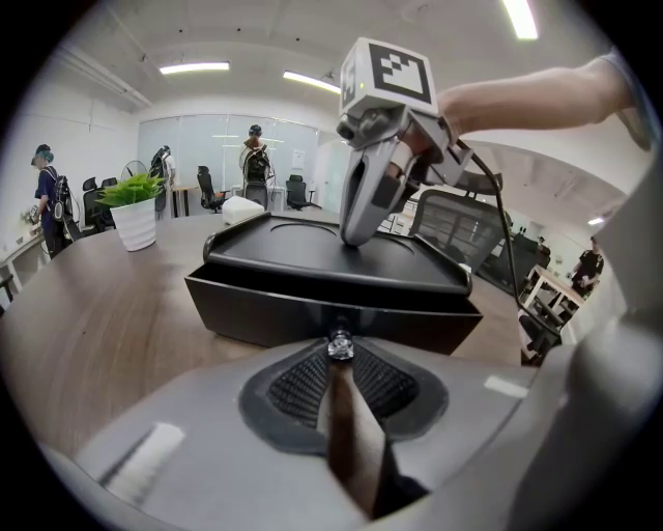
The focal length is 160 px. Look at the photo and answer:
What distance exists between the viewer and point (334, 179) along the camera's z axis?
4.14 meters

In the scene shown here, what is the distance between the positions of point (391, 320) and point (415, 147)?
5.88 inches

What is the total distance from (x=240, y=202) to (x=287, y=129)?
3936mm

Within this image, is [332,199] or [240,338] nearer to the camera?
[240,338]

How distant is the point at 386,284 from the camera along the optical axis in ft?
0.38

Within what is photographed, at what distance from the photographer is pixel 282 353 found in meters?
0.08

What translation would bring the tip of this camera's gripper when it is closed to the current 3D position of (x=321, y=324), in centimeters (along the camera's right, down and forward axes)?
(-1.9, -0.6, 0.7)

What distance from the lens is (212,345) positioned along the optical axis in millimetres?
106

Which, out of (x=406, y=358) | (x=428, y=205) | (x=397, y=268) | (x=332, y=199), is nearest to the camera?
(x=406, y=358)

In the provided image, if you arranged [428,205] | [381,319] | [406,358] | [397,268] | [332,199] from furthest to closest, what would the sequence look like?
[332,199]
[428,205]
[397,268]
[381,319]
[406,358]

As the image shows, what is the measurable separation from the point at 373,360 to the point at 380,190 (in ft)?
0.42

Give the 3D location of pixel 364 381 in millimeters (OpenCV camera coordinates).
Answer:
(20, 82, 94)

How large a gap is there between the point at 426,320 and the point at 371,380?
0.07m

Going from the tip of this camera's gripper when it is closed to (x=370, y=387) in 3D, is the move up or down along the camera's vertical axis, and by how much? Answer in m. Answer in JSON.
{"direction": "down", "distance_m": 0.028}

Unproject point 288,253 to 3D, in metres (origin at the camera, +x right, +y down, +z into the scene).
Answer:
(-0.040, -0.009, 0.131)

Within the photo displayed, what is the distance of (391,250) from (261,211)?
375 millimetres

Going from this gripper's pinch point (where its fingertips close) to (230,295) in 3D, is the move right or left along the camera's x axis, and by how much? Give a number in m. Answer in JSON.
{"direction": "left", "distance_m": 0.093}

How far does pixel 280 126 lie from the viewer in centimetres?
275.7

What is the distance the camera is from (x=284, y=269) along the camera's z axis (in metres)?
0.11

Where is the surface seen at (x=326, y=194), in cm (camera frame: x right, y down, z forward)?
(-24.1, -200.8, 429.4)

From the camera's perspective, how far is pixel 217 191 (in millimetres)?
2757

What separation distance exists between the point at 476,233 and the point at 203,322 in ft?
3.19

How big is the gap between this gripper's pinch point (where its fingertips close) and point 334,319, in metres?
0.01

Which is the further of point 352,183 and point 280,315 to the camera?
point 352,183

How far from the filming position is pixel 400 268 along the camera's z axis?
0.479 ft

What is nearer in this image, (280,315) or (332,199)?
(280,315)

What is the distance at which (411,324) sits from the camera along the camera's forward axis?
0.378 feet
